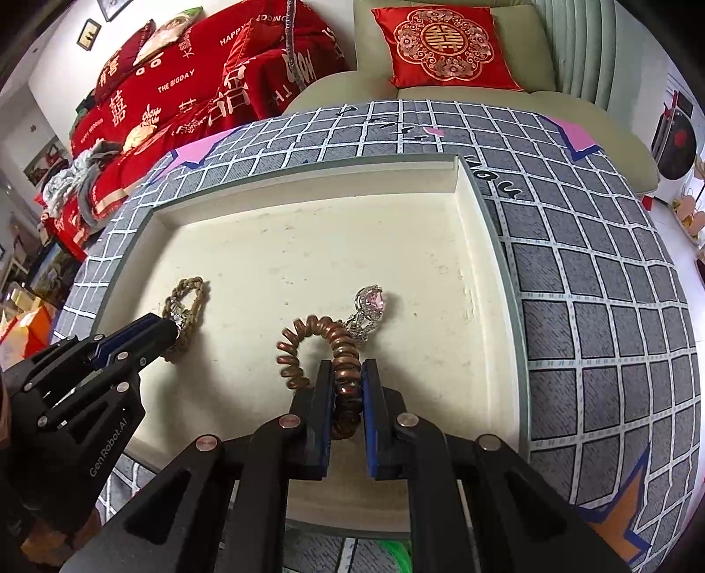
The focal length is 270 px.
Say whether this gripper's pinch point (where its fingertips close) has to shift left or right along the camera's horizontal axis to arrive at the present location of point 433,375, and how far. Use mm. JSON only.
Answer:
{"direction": "right", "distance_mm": 42}

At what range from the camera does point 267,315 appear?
0.520ft

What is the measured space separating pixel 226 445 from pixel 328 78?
79.6 cm

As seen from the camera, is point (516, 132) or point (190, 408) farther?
point (516, 132)

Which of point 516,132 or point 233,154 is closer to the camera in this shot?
point 516,132

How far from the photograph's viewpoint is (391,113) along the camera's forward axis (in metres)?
0.270

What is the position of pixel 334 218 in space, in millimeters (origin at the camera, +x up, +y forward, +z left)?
(59, 187, 7)

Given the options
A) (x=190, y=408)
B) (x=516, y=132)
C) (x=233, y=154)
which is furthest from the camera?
(x=233, y=154)

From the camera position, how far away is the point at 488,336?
0.123 m

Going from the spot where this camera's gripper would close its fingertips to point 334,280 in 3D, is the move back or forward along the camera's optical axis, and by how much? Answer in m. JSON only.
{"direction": "forward", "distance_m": 0.032}

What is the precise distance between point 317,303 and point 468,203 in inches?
4.44

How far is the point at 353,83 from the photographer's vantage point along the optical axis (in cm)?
51.8

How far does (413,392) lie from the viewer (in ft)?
0.402

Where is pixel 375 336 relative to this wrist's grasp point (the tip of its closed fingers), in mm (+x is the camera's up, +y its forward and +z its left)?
(18, 10, -15)

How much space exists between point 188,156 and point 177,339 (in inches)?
14.23

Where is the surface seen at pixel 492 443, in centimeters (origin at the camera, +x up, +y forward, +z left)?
(-4.0, 6.1, -4.2)

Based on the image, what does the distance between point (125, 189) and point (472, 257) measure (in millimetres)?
1494

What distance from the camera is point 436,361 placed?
0.128m

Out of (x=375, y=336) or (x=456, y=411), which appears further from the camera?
(x=375, y=336)

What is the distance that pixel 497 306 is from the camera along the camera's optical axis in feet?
0.375

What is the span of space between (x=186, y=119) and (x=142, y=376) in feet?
3.732

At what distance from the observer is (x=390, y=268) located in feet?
0.520

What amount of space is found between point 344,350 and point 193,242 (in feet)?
0.594

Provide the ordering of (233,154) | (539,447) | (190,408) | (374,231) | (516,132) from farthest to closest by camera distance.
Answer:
(233,154) > (516,132) > (374,231) > (190,408) > (539,447)

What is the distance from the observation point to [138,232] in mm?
201

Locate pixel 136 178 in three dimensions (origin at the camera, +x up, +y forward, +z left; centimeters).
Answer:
(56.6, 87.3, 96.0)

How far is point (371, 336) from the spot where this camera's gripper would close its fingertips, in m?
0.025
